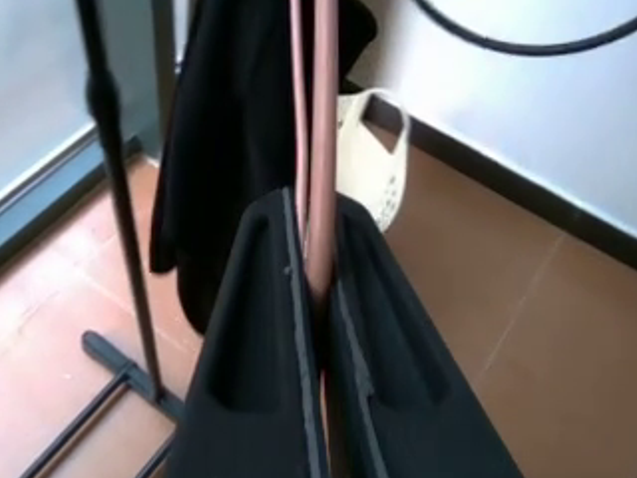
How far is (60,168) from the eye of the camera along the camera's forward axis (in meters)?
1.590

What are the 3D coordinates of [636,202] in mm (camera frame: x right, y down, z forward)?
(697, -82, 1509)

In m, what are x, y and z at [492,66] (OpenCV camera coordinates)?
(0.386, -0.387, 1.503)

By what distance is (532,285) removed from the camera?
1.560 meters

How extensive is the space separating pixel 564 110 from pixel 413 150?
0.414m

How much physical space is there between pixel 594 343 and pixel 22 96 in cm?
139.2

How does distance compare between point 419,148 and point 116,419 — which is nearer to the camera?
point 116,419

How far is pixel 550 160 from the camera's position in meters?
1.574

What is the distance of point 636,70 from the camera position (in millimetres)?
1321

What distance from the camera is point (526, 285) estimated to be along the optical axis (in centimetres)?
155.8

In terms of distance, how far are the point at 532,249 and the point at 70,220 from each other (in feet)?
3.682

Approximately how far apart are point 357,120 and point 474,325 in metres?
0.520

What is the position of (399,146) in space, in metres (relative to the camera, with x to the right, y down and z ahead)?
(0.152, -0.179, 1.279)

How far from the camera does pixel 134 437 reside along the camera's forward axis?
50.04 inches

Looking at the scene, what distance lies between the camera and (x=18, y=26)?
131.9cm

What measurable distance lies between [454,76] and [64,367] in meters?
1.106

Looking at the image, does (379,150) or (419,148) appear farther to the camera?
(419,148)

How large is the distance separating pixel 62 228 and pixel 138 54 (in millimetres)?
454

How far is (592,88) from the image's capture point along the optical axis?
1399 mm

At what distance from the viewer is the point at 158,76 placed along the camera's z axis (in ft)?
4.735
